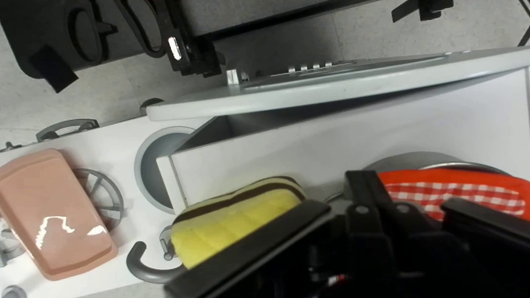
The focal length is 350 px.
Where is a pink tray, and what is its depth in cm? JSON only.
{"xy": [45, 207], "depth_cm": 62.8}
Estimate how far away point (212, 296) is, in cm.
8.2
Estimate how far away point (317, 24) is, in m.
1.026
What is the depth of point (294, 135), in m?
0.236
